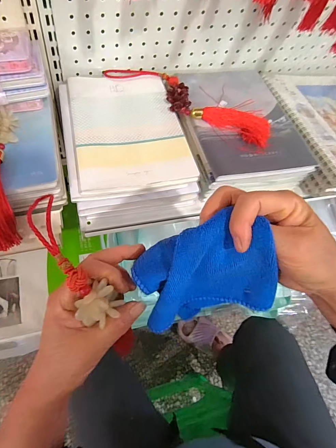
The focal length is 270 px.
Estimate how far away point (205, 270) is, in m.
0.239
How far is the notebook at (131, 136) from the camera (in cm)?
45.5
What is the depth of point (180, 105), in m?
0.483
